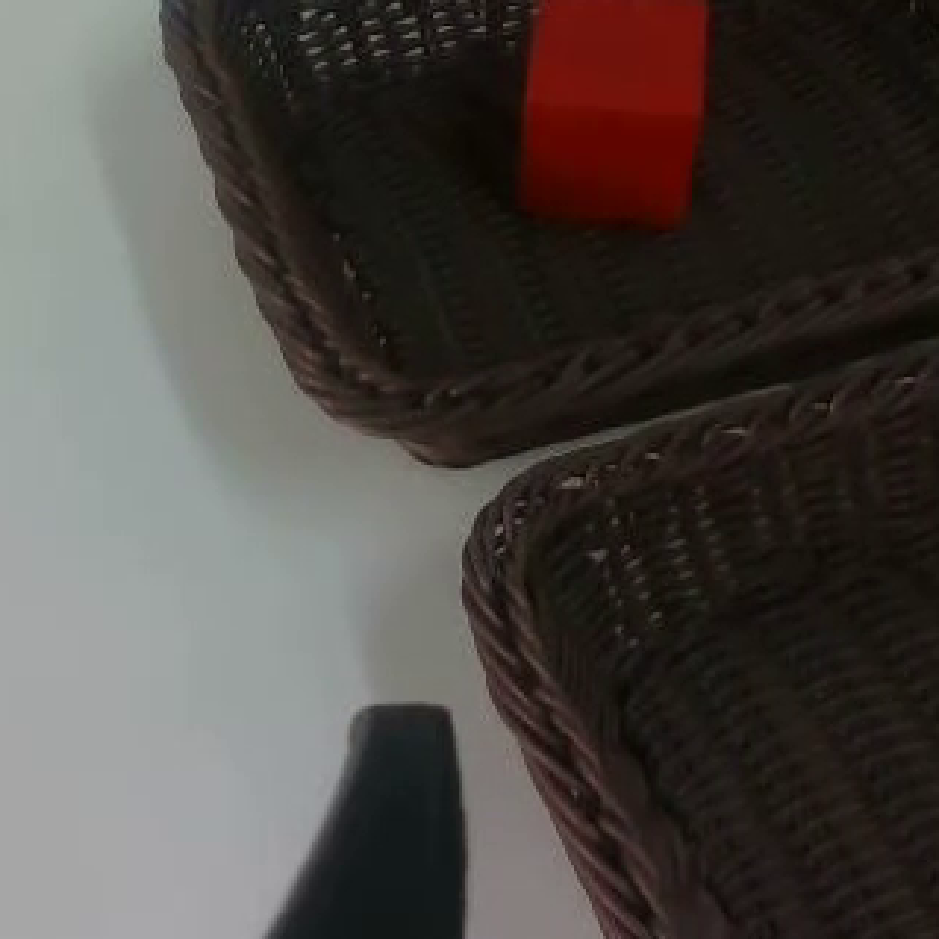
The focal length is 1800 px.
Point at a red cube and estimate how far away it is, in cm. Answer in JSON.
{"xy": [619, 57], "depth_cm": 51.7}
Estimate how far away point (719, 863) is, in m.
0.438
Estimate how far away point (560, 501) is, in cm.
44.1
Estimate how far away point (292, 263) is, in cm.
47.2
